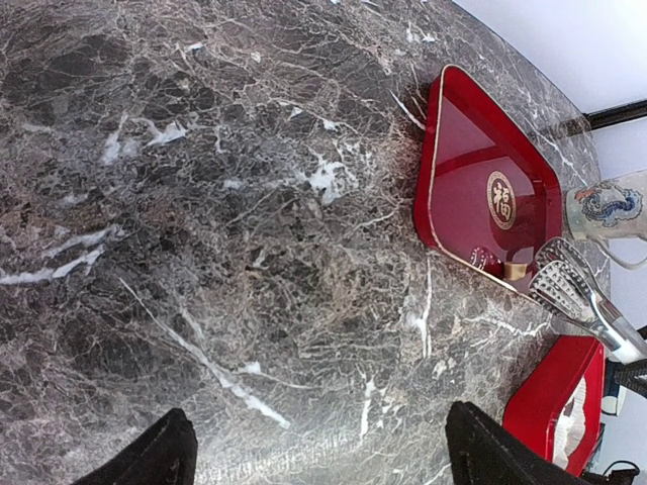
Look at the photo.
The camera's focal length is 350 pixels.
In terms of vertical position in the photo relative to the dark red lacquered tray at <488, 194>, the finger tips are further down.
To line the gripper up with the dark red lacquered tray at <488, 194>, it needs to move 15.2 centimeters to the right.
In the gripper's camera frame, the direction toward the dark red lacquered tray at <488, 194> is up.
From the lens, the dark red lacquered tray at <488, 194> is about 28.2 centimeters away.
